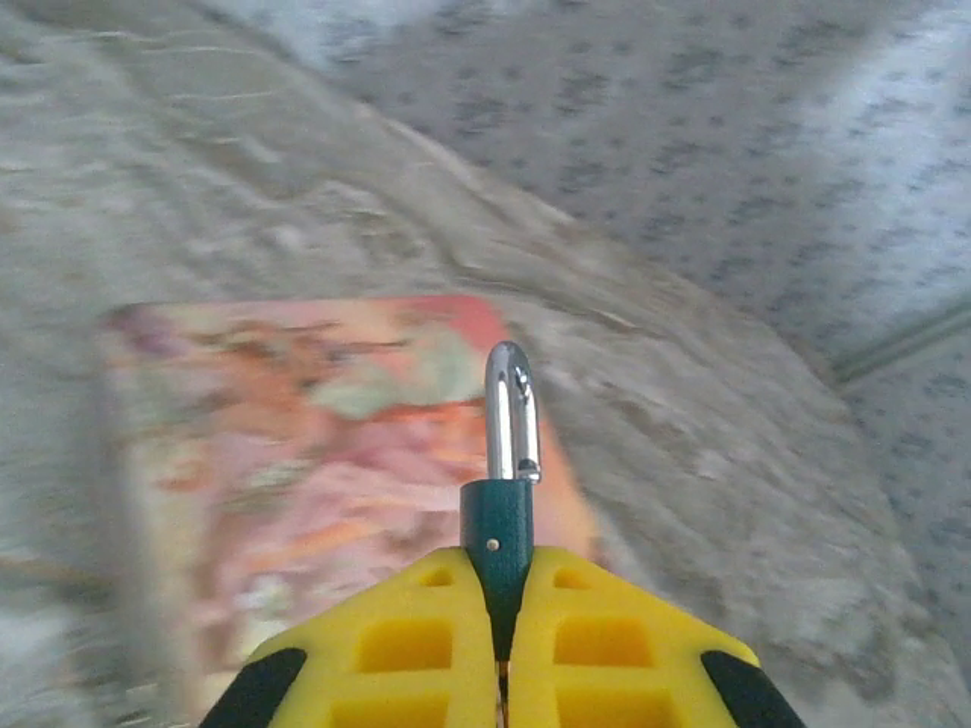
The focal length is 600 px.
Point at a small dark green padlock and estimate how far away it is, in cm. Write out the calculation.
Location: (498, 522)
Endpoints: (462, 498), (532, 504)
Size in the image = √((532 − 462)² + (504 − 498)²) = 70 px
Real size ≈ 1.0 cm
Depth = focal length × real size ÷ size in the image = 600 × 1.0 ÷ 70 = 8.6 cm
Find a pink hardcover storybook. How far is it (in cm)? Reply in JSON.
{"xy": [302, 457], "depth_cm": 20.9}
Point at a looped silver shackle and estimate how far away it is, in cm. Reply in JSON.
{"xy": [512, 408], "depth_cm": 9.2}
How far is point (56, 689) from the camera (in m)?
0.206
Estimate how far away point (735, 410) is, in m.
0.594
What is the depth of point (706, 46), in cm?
46.1
